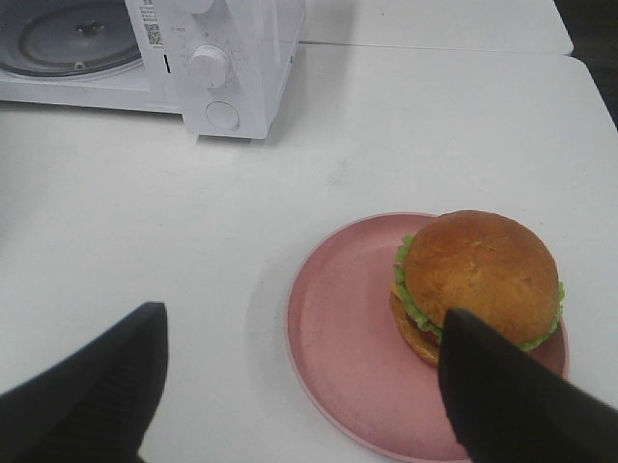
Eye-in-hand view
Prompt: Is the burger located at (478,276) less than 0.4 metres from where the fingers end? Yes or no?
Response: yes

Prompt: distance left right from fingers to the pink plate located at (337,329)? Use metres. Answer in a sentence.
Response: It comes to 0.027 metres to the right.

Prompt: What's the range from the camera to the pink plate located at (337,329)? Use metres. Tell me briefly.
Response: 0.388 metres or so.

